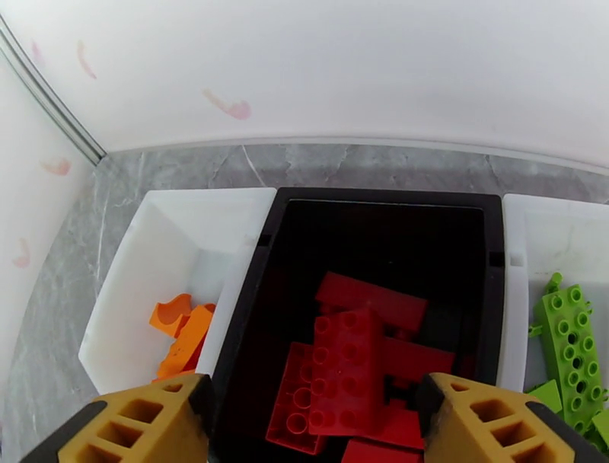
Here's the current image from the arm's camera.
The black bin at (381, 194) or point (166, 117), farther from camera?
Looks like point (166, 117).
How far away does point (194, 20) sit from the point where this was shot? (in cm)
About 24.3 cm from the camera.
Check whether point (258, 229) lies at a greater depth than point (166, 315). Reply YES or NO.
NO
Which sits in front relative to the camera, point (173, 69) or point (531, 280)?
Point (531, 280), I think.
Point (190, 211) is how far from the camera? (in cm)
Looks like 21.6 cm.
distance from point (166, 315) to the black bin at (381, 194)? (in cm)
Around 17.8 cm.
